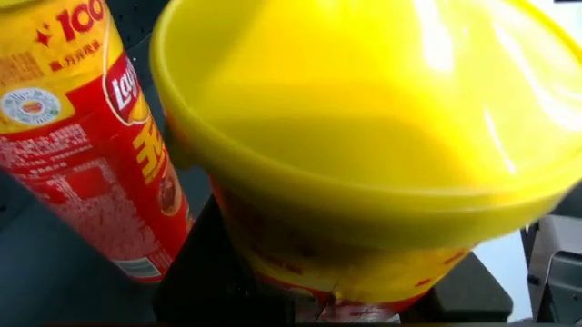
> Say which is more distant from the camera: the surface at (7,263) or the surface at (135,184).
surface at (7,263)
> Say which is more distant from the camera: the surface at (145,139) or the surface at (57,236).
surface at (57,236)
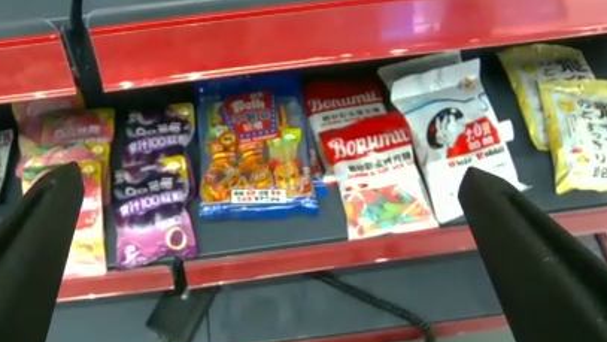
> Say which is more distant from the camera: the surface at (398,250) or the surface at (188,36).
surface at (398,250)
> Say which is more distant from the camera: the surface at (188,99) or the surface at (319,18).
surface at (188,99)
